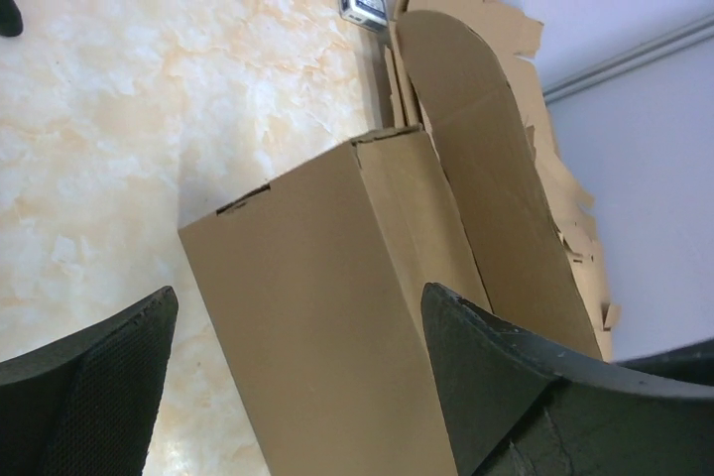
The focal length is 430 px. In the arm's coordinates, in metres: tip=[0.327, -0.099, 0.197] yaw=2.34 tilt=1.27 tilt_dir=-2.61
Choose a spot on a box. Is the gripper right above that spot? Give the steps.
Box: pixel (319, 253)
Spot straight below the gripper: (135, 332)
Gap right in the image: about 0.044 m
Gap up in the image: about 0.033 m
Image right, in the arm's axes = (cos(yaw), sin(yaw)) = (cos(2.34), sin(2.34)) = (-0.696, 0.718)
Image up, in the arm's axes = (-sin(yaw), cos(yaw)) = (-0.718, -0.696)
Move = gap right * image right + gap up * image up = 0.044 * (-0.696, 0.718) + 0.033 * (-0.718, -0.696) = (-0.054, 0.009) m
Goal = tip + move = (0.327, -0.099) + (-0.054, 0.009) = (0.273, -0.090) m
Distance to move = sqrt((-0.054)^2 + 0.009^2) = 0.055 m
Lined up (within 0.02 m)? 0.055 >= 0.02, so no
